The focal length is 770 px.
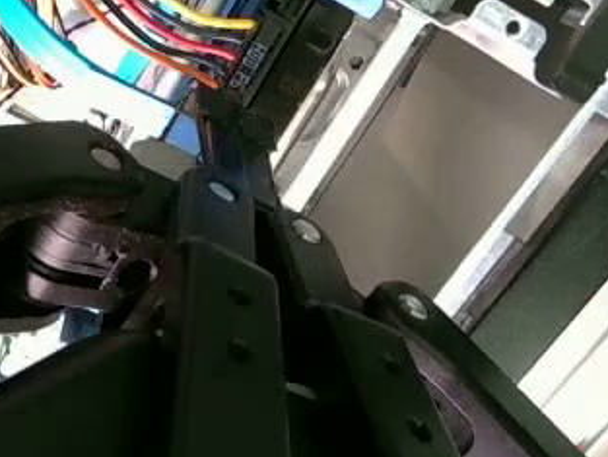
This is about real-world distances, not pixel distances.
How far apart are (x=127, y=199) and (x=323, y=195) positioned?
0.816 ft

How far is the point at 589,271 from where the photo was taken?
18.3 centimetres

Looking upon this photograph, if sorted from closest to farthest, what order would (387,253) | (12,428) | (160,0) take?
(12,428)
(160,0)
(387,253)

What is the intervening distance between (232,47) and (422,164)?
127 mm

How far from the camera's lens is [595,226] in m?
0.18

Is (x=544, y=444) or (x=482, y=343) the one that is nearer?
(x=544, y=444)

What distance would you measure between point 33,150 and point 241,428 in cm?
4.9

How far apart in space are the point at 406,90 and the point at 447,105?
0.05 metres

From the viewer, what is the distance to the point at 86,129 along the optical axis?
4.41 inches

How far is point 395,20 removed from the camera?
0.17 m

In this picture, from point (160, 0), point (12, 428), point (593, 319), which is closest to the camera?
point (12, 428)

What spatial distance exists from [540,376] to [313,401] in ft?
1.17

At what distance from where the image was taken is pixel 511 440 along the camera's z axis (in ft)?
0.35

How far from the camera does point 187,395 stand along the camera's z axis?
7.4 cm

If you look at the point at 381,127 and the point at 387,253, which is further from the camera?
the point at 381,127

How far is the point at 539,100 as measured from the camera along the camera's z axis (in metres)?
0.22

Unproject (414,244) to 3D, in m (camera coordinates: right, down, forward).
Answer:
(0.035, 0.005, 0.258)

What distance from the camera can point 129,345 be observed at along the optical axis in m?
0.09

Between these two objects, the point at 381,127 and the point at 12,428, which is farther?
the point at 381,127

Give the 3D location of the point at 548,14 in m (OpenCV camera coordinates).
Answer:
(0.051, -0.046, 0.171)

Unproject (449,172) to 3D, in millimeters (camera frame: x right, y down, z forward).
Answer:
(46, -18, 256)

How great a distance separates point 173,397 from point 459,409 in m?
0.05

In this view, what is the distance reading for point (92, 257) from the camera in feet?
0.36
